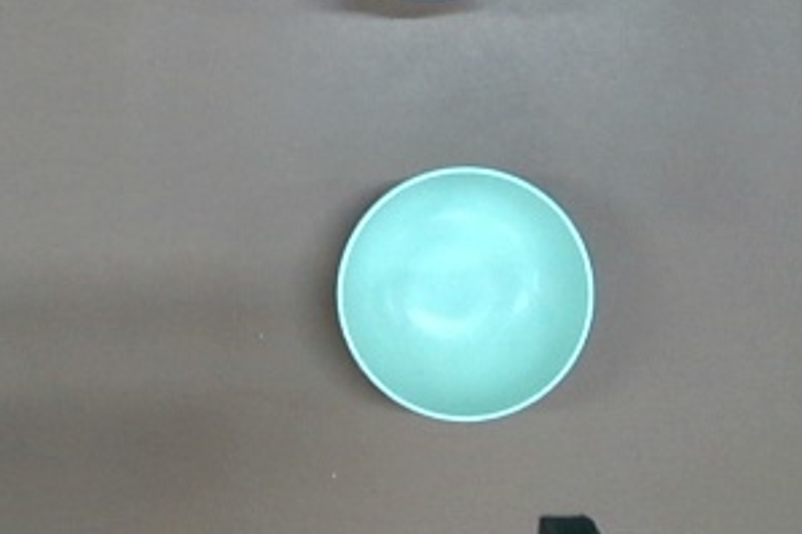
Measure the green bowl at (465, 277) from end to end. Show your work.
Physical span: about 13.6 cm
Opposite edges: (339, 293), (594, 293)
Span in pixels = 594 - 339 = 255 px
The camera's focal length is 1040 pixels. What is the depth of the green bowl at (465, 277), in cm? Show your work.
Depth = focal length * physical span / span in pixels = 1040 * 13.6 / 255 = 55.5 cm
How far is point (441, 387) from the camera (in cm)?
56.6
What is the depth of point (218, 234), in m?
0.60
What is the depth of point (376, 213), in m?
0.56
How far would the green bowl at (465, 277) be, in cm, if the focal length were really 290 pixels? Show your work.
Depth = focal length * physical span / span in pixels = 290 * 13.6 / 255 = 15.5 cm
